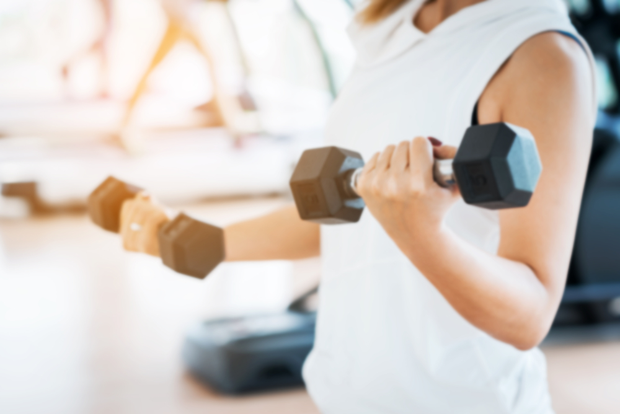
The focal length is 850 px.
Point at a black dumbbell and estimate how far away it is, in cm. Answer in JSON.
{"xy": [472, 169], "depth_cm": 83.7}
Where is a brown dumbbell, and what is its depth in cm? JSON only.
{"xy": [172, 236], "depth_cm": 120.0}
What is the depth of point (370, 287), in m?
1.160
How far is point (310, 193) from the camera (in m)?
1.023
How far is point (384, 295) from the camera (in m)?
1.147
